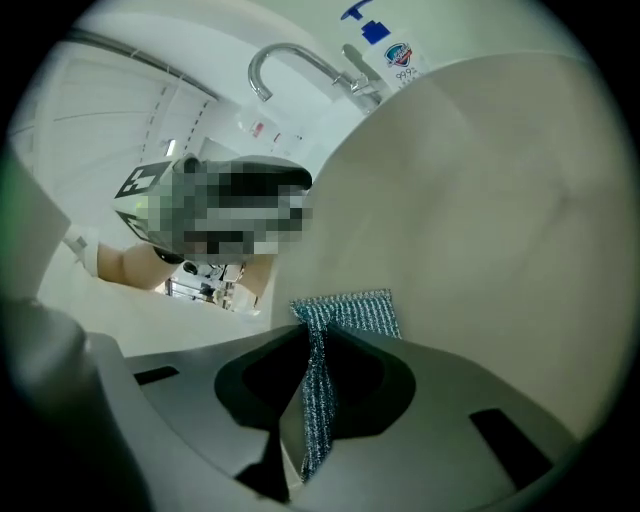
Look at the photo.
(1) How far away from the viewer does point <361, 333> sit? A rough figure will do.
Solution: About 3 in from the camera.
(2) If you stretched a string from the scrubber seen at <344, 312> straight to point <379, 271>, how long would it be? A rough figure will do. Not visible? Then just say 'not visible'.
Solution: It comes to 2 in.
